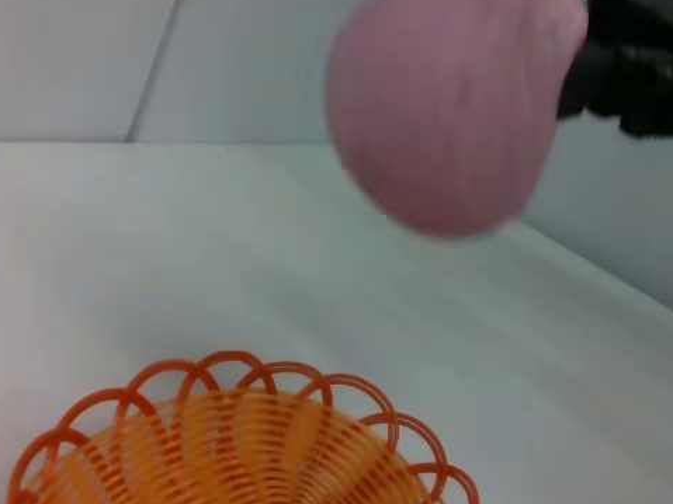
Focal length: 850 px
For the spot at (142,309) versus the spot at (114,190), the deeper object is the spot at (114,190).
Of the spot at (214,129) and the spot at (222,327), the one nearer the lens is the spot at (222,327).
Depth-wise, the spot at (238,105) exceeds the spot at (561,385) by 12.5 cm.
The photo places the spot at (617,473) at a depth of 44.2 cm.
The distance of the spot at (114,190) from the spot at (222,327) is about 13.8 cm.
